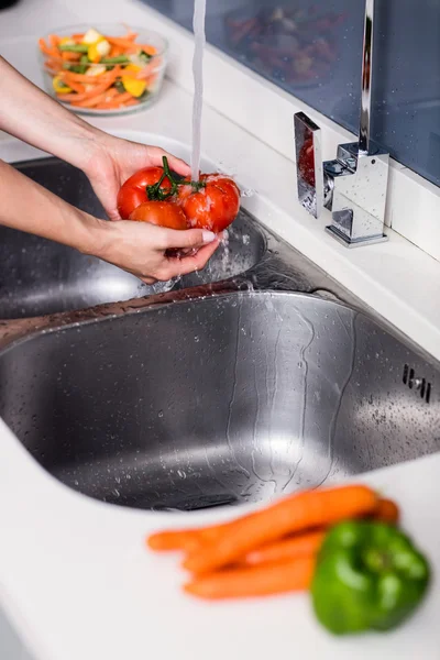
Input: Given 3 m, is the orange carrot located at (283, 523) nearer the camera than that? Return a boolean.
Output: true
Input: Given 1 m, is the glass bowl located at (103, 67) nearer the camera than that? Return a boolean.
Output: false
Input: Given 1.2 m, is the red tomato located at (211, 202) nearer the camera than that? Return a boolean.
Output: false
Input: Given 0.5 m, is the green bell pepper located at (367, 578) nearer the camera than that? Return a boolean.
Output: false
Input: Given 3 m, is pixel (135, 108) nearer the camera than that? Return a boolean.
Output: true
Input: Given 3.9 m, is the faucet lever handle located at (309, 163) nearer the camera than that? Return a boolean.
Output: true
